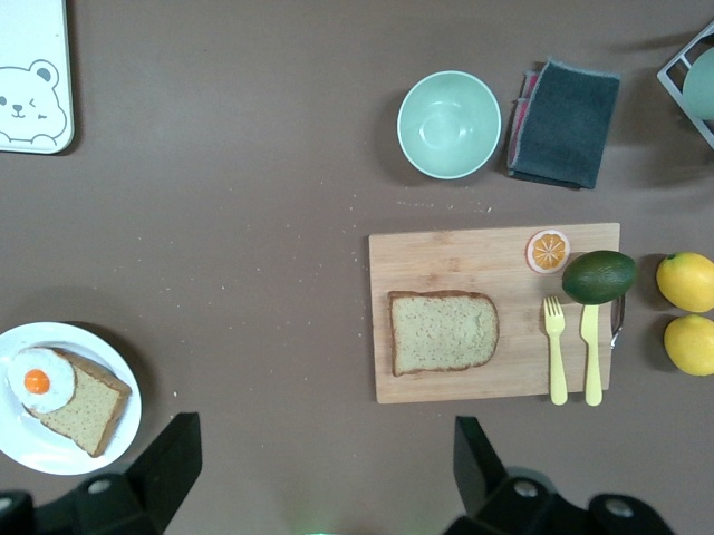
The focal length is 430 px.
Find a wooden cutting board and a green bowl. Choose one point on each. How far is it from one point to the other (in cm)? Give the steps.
Wooden cutting board: at (474, 261), depth ≈ 56.4 cm
Green bowl: at (450, 114), depth ≈ 52.5 cm
Offset across the image ≈ 18.4 cm
Depth offset = 56.4 − 52.5 = 3.9 cm
Distance = √(offset across the image² + depth offset²) = √(18.4² + 3.9²) = 18.8 cm
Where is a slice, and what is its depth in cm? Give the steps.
Pixel: (444, 331)
Edges: (391, 334), (497, 327)
Apparent size = √((497 − 391)² + (334 − 327)²) = 106 px
Physical size ≈ 13.9 cm
Depth = focal length × physical size / apparent size = 430 × 13.9 / 106 = 56.4 cm
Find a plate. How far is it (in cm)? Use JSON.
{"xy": [28, 443], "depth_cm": 60.2}
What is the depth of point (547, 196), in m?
0.562
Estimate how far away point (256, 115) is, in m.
0.539
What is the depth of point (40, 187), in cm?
55.4
